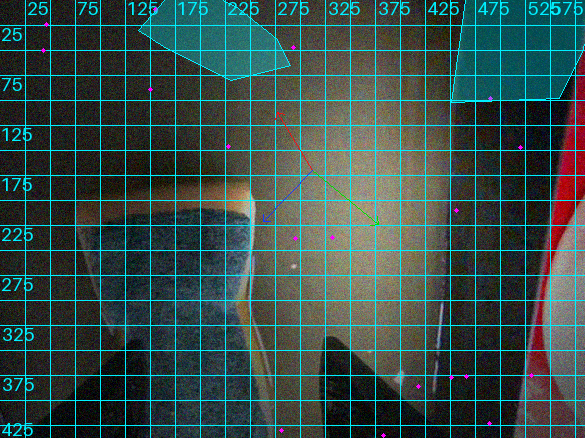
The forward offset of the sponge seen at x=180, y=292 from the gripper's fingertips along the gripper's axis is 25 millimetres.
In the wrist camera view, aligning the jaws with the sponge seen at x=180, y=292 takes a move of 15 millimetres left and 2 millimetres up.
